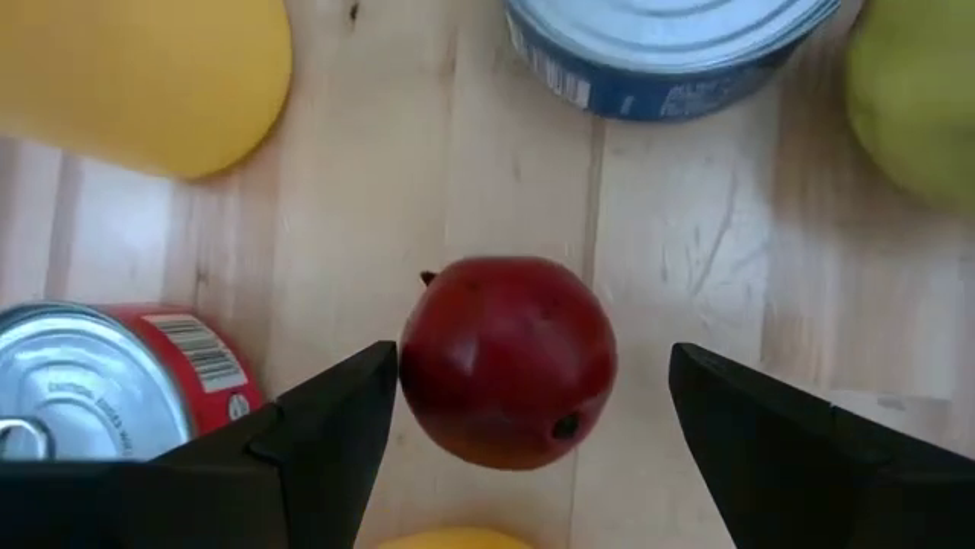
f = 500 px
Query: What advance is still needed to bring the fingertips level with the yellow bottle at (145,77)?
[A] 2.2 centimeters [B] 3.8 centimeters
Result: [A]
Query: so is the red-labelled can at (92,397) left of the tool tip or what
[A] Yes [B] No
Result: [A]
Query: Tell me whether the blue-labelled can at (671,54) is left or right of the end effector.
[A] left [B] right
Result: [B]
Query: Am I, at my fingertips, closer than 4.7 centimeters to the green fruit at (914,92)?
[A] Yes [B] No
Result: [B]
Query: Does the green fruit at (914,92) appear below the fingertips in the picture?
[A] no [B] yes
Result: [A]
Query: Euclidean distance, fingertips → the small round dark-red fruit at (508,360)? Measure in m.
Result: 0.020 meters
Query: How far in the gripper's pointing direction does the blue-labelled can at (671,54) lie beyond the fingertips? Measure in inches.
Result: 0.7 inches
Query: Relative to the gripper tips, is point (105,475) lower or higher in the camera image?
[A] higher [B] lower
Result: [B]
